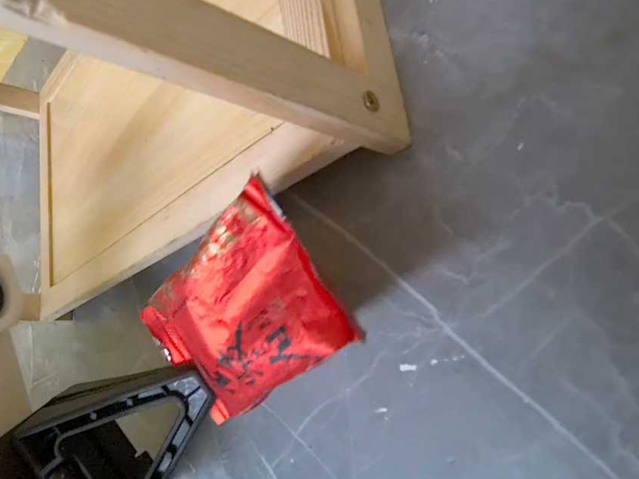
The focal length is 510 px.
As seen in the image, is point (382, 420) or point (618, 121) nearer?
point (618, 121)

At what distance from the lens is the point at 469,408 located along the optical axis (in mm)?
169

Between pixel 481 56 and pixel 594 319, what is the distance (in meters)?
0.08

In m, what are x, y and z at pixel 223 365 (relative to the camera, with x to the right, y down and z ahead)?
(-0.035, 0.043, 0.182)

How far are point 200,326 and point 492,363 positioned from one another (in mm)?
94

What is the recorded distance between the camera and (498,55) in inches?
6.94

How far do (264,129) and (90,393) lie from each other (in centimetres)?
13.2

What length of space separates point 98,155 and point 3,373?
15.8 cm

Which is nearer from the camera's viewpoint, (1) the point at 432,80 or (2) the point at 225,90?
(2) the point at 225,90

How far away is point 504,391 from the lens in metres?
0.16

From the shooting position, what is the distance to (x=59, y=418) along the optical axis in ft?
0.63

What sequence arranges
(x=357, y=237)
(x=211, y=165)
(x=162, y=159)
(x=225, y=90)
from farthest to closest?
(x=162, y=159), (x=211, y=165), (x=357, y=237), (x=225, y=90)

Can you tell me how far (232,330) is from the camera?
0.17 m

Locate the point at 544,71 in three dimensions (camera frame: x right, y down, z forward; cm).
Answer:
(6.3, -4.6, 16.7)

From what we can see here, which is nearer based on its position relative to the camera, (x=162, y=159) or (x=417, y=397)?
(x=417, y=397)

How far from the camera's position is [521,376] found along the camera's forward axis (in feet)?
0.53

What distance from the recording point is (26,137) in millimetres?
499

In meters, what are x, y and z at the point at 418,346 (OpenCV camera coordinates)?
(0.031, 0.034, 0.182)

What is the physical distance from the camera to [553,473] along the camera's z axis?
15.3 cm

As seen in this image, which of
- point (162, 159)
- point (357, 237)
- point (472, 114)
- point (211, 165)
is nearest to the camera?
point (472, 114)

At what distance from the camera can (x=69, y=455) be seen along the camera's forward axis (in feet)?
0.65

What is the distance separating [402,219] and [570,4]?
75 mm

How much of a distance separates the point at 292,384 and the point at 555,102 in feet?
0.43
